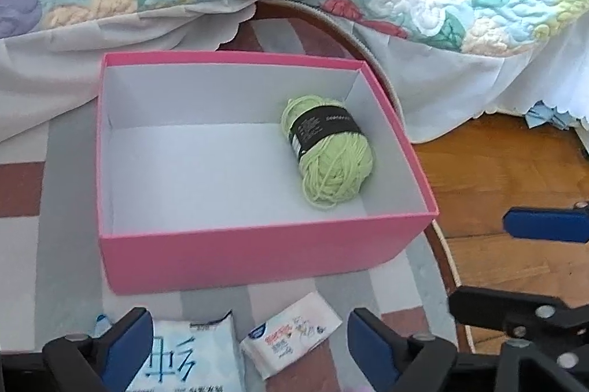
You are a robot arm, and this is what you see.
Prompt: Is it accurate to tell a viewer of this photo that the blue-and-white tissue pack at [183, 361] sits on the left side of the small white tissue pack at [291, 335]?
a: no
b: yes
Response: b

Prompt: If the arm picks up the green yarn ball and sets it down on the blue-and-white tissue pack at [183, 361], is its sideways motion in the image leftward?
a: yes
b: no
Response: a

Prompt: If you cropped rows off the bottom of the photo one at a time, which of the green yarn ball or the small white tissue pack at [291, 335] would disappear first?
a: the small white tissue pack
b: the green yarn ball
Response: a

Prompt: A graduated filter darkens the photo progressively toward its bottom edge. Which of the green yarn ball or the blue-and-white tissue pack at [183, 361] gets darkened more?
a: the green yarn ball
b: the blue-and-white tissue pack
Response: b

